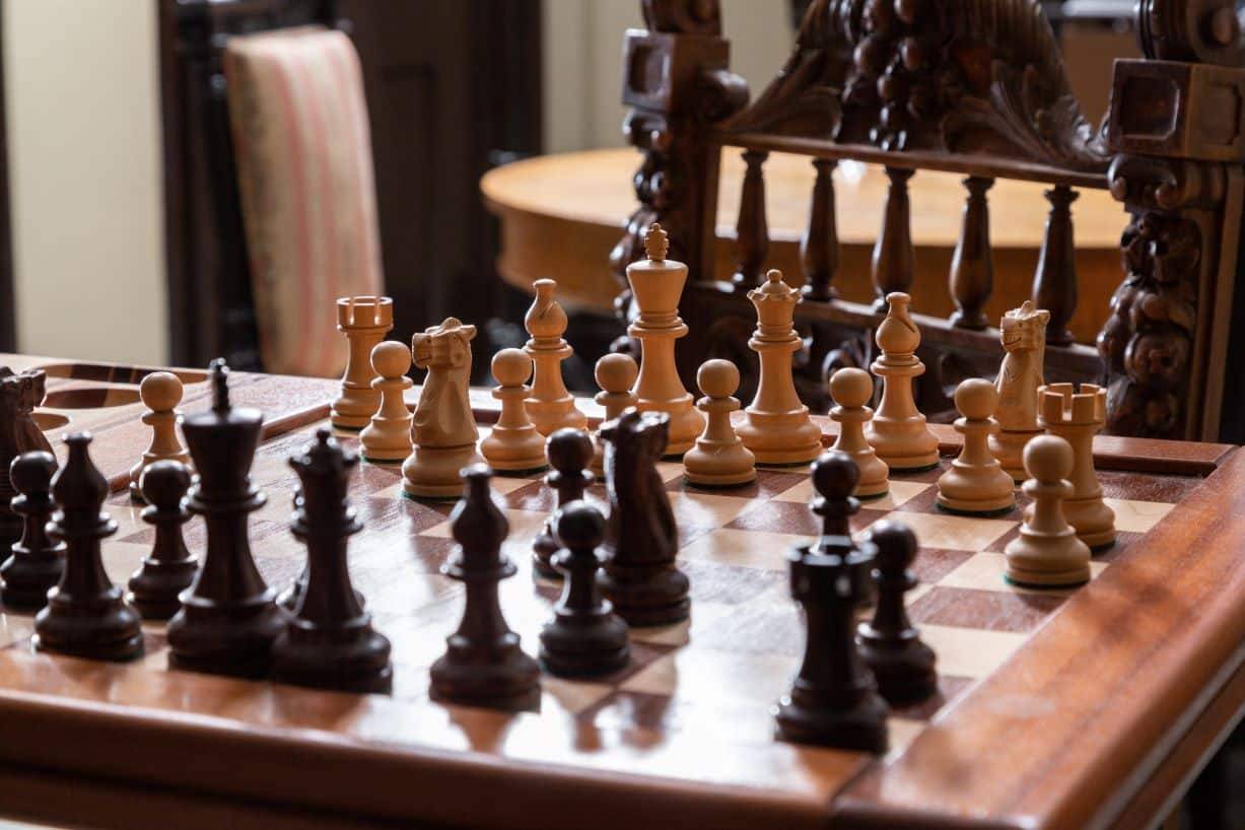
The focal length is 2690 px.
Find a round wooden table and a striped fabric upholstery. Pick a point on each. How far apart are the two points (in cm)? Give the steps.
Round wooden table: pixel (601, 203), depth ≈ 323.2 cm
Striped fabric upholstery: pixel (304, 190), depth ≈ 400.5 cm
Gap in the image plane ≈ 45.5 cm
Depth gap = 400.5 - 323.2 = 77.3 cm
Distance = √(gap in the image plane² + depth gap²) = √(45.5² + 77.3²) = 89.7 cm
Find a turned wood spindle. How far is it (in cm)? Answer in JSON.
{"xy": [1057, 267], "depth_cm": 231.6}
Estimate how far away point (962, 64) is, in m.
2.342
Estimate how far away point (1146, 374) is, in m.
2.227
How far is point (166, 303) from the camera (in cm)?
409.3
